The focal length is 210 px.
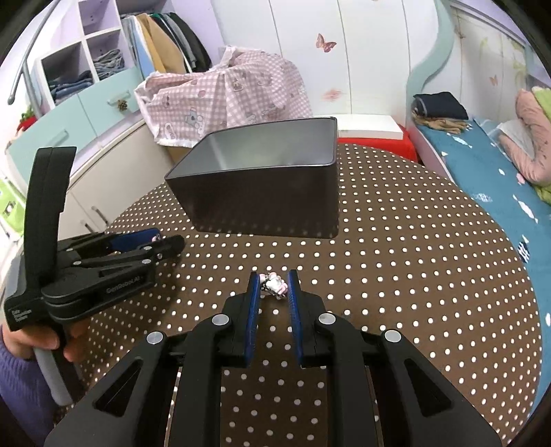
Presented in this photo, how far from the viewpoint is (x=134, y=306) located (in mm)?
163

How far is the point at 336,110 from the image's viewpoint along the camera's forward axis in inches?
47.62

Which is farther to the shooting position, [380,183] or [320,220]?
[380,183]

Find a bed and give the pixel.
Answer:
(499, 179)

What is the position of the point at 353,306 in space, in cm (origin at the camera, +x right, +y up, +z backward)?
(5.4, -5.1, -12.7)

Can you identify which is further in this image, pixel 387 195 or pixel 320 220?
pixel 387 195

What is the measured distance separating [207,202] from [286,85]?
3.359 ft

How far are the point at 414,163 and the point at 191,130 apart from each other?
0.778 meters

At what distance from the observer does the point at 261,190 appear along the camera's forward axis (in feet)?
0.491

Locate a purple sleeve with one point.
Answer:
[24, 388]

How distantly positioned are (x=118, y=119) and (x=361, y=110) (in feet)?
4.581

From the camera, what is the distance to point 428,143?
79.7cm

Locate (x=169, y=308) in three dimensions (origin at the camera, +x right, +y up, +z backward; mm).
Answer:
(-86, -67, -156)

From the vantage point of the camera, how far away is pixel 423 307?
0.110 meters

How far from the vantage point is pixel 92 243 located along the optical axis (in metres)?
0.145

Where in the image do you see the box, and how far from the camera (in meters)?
[261, 203], 0.159 meters

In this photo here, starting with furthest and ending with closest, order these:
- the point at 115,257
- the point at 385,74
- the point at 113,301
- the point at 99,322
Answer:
1. the point at 385,74
2. the point at 99,322
3. the point at 115,257
4. the point at 113,301

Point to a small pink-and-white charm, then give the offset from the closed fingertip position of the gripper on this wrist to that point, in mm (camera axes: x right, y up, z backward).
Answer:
[274,284], offset (1, 3, 4)

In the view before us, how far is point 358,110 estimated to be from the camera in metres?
1.162

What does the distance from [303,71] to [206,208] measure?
4.384 ft

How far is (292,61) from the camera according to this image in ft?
3.351
